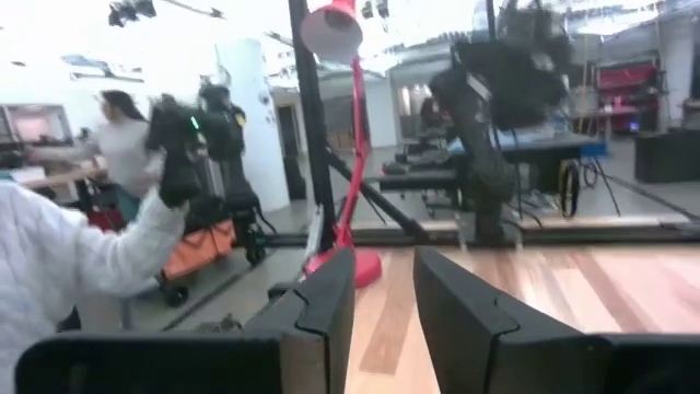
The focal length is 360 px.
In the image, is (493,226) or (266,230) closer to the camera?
(493,226)

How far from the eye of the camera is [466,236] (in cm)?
75.8

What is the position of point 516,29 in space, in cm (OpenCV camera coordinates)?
(23.2, -23.9, 49.8)

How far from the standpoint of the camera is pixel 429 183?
4.210 feet

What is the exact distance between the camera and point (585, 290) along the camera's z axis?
53.3 centimetres

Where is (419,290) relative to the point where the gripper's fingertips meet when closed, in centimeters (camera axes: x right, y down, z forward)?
(0.8, 0.7, -1.0)

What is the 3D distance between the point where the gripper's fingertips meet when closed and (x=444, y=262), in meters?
0.021

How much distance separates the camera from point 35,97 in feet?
11.881

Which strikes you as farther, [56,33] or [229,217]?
[56,33]

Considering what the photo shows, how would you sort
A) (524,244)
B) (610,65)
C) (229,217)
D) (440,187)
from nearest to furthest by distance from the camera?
1. (524,244)
2. (229,217)
3. (440,187)
4. (610,65)

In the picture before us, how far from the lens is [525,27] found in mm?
488

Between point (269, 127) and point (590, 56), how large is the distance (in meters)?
4.080

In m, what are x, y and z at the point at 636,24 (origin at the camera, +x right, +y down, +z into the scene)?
(3.388, -2.084, 4.220)

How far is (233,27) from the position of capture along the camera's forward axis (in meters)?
4.021

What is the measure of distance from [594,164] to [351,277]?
539.7 centimetres

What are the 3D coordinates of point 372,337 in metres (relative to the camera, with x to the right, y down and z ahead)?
(0.028, 0.189, 0.488)

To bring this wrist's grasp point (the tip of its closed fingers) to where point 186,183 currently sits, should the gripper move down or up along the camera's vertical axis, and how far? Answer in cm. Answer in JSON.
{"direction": "up", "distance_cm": 4.3}

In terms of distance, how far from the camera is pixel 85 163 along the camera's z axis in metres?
3.036

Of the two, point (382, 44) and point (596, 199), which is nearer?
point (596, 199)

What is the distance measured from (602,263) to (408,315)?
0.362 meters

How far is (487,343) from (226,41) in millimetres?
4293

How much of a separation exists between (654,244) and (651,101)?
5.002 m

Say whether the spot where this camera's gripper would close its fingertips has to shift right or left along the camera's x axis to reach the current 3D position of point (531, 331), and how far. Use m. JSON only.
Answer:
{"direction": "right", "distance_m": 0.019}

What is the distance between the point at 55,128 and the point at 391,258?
177.46 inches

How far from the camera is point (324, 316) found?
0.064 m

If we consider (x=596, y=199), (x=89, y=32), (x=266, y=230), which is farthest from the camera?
(x=89, y=32)

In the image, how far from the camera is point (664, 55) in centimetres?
418.1
